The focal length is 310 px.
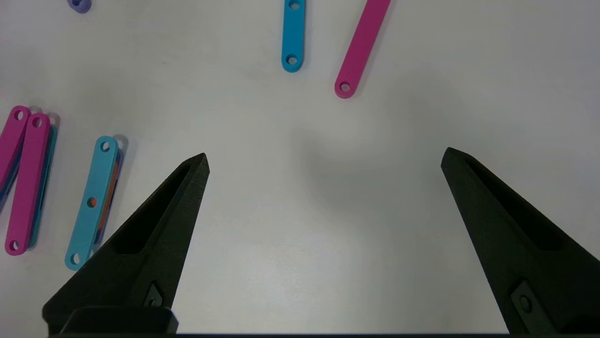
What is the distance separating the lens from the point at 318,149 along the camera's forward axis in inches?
10.10

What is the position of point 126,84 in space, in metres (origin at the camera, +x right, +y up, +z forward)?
(-0.164, 0.082, 0.283)

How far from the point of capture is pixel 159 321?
0.201ft

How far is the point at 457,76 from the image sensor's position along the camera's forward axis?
249mm

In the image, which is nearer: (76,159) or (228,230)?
(228,230)

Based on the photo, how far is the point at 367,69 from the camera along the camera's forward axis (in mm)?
258

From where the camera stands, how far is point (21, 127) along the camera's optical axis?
27.8 centimetres

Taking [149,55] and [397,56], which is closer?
[397,56]

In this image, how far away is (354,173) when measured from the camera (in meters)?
0.251

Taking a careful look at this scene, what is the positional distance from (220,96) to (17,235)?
218mm

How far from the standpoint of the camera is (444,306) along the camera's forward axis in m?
0.233

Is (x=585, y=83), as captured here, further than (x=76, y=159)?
No

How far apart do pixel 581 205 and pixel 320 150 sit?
202 millimetres

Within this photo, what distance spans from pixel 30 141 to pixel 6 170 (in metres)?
0.035

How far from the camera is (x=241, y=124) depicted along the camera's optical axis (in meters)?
0.266

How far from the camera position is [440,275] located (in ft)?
0.773

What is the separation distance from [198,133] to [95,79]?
4.64 inches

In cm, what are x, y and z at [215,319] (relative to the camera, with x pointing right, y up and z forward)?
(-7.2, -12.2, 25.2)

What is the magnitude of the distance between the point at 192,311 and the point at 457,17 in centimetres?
33.1

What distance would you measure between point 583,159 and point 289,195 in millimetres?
230

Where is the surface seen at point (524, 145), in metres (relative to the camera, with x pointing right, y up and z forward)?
(0.175, 0.022, 0.238)
